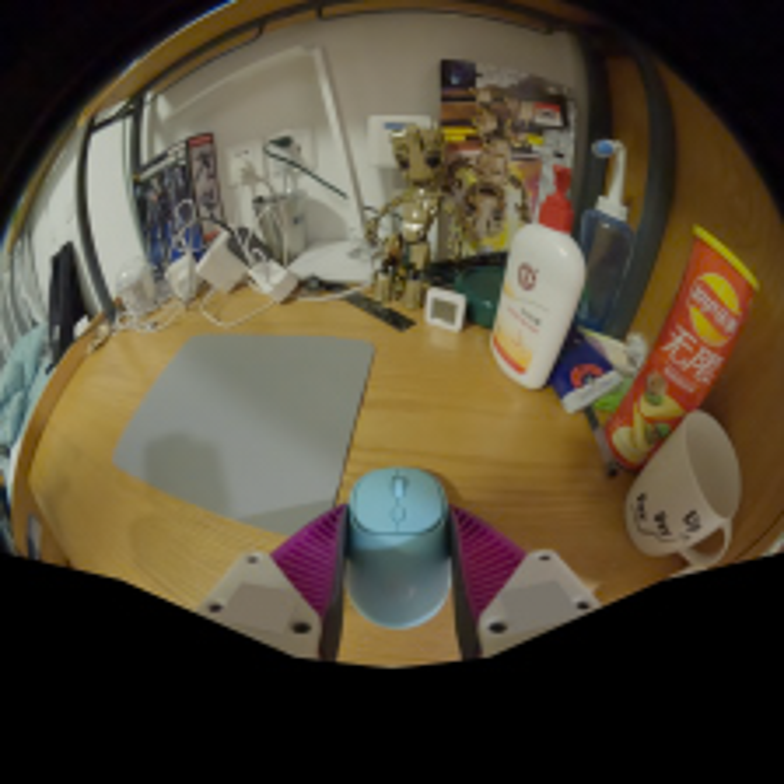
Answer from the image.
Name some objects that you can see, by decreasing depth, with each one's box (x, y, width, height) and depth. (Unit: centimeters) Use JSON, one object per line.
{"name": "white power adapter", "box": [164, 252, 36, 49], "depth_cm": 41.3}
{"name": "white power adapter", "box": [196, 231, 52, 63], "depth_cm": 39.4}
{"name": "white power adapter", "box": [248, 259, 50, 42], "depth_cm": 37.2}
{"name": "gold robot figurine", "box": [444, 84, 88, 175], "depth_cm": 34.1}
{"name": "small white digital clock", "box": [424, 287, 42, 45], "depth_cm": 32.8}
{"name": "gold robot figurine", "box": [364, 126, 80, 158], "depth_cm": 27.7}
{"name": "gray mouse pad", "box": [112, 336, 262, 200], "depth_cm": 24.7}
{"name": "blue transparent bottle", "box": [578, 140, 56, 192], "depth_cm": 24.2}
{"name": "white pump bottle", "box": [490, 168, 94, 220], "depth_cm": 20.4}

